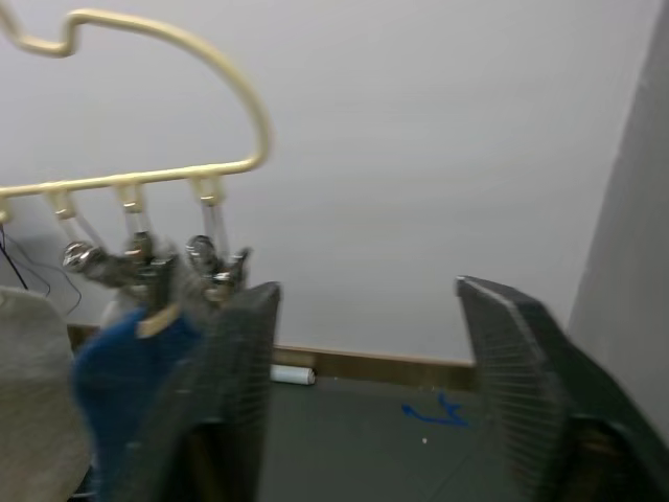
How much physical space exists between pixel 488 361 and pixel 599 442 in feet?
0.090

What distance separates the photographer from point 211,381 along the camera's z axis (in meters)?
0.065

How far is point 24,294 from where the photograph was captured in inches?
9.90

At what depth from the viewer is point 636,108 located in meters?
0.718

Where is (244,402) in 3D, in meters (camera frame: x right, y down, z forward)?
(-0.015, 0.025, 0.065)

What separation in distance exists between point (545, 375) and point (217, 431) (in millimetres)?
52

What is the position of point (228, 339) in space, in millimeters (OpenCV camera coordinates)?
(-19, 16, 73)

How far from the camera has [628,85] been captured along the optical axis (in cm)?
72.4

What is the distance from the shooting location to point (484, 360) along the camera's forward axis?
89 millimetres

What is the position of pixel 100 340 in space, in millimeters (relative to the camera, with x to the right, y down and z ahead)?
(-109, 43, 187)

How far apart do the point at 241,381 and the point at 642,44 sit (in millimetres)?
899

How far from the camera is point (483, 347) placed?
0.090 m

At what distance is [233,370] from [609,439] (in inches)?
2.32

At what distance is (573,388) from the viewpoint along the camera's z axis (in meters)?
0.064

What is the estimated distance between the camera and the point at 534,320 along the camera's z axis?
75mm

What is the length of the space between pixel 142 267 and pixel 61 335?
108 millimetres

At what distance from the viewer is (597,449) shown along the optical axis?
2.43 inches
